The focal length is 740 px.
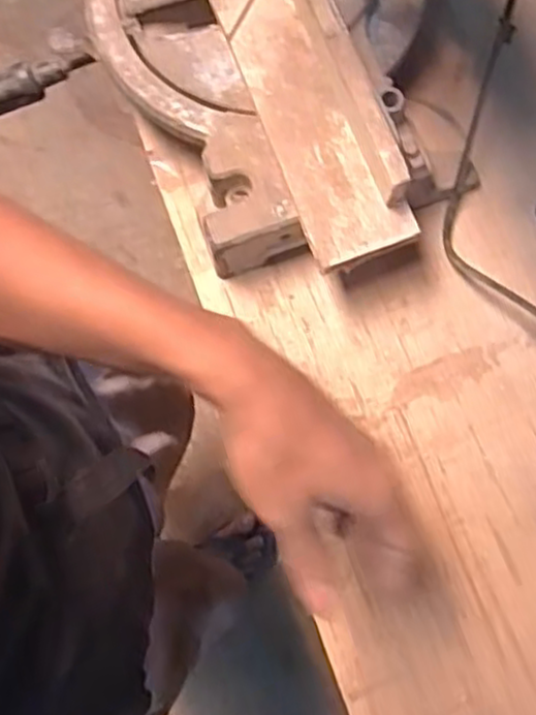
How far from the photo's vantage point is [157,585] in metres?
0.65

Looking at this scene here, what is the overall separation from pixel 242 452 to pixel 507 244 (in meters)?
0.38

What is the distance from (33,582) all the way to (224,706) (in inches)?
37.71

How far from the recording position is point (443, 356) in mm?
635

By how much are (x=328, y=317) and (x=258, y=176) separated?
139 mm

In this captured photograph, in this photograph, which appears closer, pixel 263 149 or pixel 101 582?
pixel 101 582

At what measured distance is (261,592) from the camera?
4.324 feet

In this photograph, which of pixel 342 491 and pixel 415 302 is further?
pixel 415 302

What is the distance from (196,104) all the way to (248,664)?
98.2cm

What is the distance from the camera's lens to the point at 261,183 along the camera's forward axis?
59.6 centimetres

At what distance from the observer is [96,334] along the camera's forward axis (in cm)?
36.7

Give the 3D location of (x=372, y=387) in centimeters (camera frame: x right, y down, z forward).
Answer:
(9.0, 2.3, 63.3)

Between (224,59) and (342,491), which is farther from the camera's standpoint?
(224,59)

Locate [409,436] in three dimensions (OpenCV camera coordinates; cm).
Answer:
(12.0, 6.3, 62.6)

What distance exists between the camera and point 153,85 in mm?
616

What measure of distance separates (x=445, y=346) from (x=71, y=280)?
0.37m

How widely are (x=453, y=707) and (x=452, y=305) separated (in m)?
0.31

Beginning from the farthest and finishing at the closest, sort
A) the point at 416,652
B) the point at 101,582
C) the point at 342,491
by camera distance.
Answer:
the point at 416,652
the point at 101,582
the point at 342,491

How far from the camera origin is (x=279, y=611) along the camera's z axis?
1305mm

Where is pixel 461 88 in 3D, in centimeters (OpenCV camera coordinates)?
(18.4, -25.6, 66.2)

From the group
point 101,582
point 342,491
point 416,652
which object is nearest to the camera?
point 342,491

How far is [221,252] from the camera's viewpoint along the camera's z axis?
1.962 ft

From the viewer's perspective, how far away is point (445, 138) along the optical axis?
65.1cm
